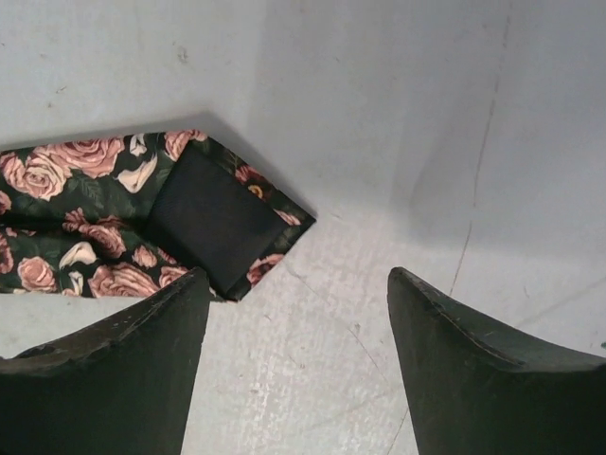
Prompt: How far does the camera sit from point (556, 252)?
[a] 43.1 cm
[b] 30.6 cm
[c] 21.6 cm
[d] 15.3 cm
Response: d

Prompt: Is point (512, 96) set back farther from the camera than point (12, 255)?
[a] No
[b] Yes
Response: a

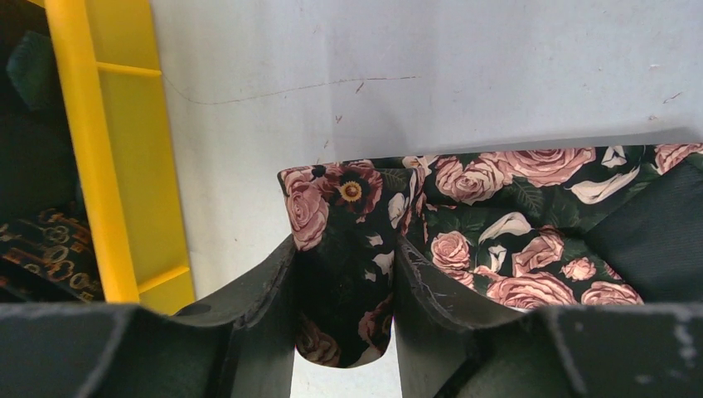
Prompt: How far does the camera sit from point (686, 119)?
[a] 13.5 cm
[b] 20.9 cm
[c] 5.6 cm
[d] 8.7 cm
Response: a

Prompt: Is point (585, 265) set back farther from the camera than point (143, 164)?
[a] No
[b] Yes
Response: a

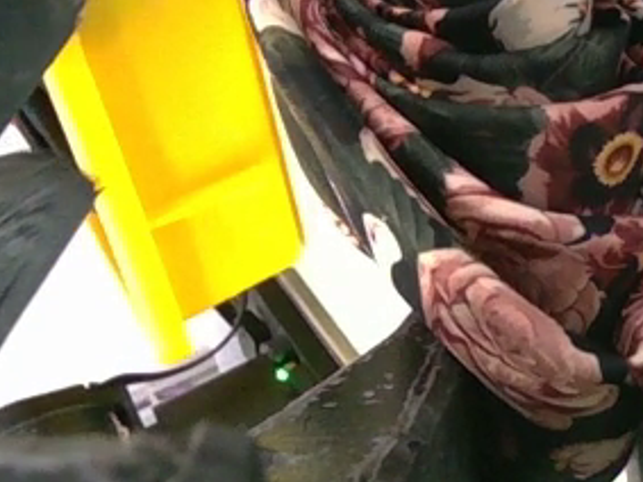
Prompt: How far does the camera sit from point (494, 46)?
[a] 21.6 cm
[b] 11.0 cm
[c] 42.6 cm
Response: b

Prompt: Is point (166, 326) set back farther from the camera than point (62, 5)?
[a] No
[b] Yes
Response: b

